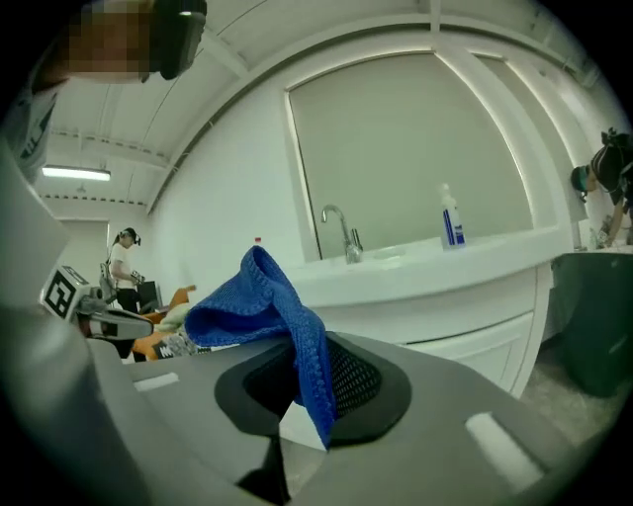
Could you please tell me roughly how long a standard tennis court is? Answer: A standard tennis court is about 23.8 metres (78 feet) long.
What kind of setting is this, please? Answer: A bright indoor room with white walls
Is the surface at 306,119 nearer to the camera than the tap at 353,253, or the other way round? Answer: tap at 353,253
Pick the nearer of the bottle at 451,218 and the surface at 338,162. Answer: bottle at 451,218
What's the range from the camera to the surface at 414,210? In centimeters, please. Number only. Answer: 72.2
Can you tell me which is farther away, the surface at 324,296 or the surface at 395,223? Answer: surface at 395,223
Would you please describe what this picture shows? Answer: A wide-angle view from a gripper shows it holding a blue cloth near a white sink with a tap and a bottle, with people around the bright room.
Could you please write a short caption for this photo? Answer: A gripper holds up a blue cloth in front of a white bathroom-style sink.
